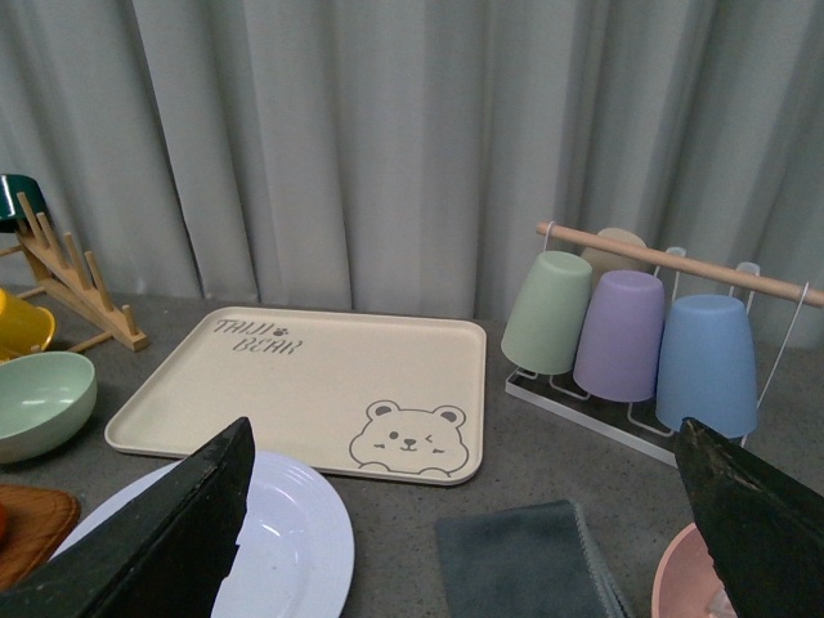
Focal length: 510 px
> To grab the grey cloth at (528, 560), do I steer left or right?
I'd say right.
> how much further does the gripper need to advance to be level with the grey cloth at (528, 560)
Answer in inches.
Close to 6.6 in.
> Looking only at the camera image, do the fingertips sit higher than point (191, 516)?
Yes.
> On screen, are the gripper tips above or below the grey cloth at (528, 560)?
The gripper tips appear above the grey cloth at (528, 560) in the frame.
